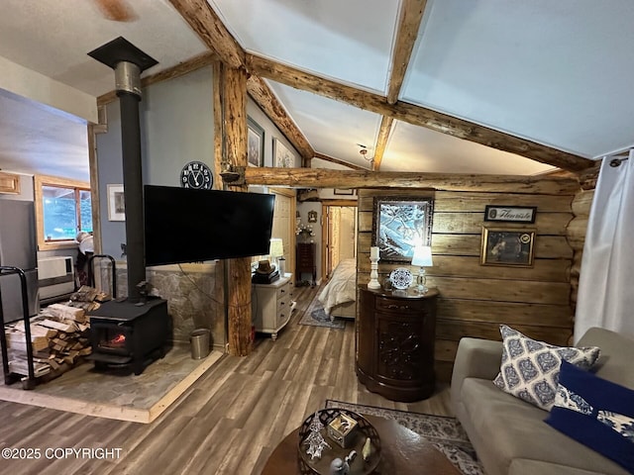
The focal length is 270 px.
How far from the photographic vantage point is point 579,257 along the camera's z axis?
8.03ft

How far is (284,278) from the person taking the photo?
12.7 ft

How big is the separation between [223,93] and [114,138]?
141 cm

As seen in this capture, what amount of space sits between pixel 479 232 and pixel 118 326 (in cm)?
346

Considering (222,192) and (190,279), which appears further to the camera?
(190,279)

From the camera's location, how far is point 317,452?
1189mm

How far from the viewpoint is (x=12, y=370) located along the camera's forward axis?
96.0 inches

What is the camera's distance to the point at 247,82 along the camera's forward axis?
3137mm

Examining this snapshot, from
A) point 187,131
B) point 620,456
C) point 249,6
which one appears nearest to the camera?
point 620,456

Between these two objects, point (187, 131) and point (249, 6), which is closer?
point (249, 6)

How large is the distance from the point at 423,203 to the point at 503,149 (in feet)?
2.62

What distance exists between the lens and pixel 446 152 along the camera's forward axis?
338 cm

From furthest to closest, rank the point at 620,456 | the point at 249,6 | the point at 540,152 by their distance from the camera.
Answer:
the point at 540,152 → the point at 249,6 → the point at 620,456

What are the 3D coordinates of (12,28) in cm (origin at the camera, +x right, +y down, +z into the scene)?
(-230, -158, 207)

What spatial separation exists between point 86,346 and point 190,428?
1.70 m

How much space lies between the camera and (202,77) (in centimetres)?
300

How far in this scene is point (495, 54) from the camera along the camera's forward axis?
154cm

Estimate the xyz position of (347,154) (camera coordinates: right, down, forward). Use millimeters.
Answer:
(617, -1690, 5602)

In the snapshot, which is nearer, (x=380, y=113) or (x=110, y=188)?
(x=380, y=113)

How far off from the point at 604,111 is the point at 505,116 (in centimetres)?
55

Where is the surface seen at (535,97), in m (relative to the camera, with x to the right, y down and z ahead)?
(1.40, -0.90, 1.76)

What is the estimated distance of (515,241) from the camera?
2.58 m

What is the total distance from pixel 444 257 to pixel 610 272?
3.74 ft
